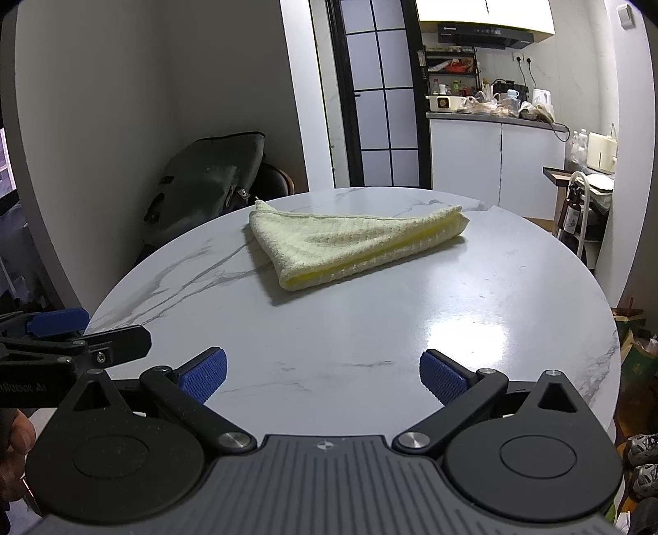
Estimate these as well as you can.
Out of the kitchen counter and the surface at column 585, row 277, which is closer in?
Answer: surface at column 585, row 277
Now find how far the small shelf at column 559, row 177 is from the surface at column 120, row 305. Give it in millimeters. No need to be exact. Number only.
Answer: 1635
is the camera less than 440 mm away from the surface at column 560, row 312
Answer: yep
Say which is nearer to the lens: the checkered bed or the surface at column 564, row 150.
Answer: not found
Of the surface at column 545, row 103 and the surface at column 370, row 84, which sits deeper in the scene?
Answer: surface at column 370, row 84
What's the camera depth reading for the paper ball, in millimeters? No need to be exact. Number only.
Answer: not in this picture
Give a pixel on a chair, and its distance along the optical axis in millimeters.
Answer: column 276, row 181, 823 mm
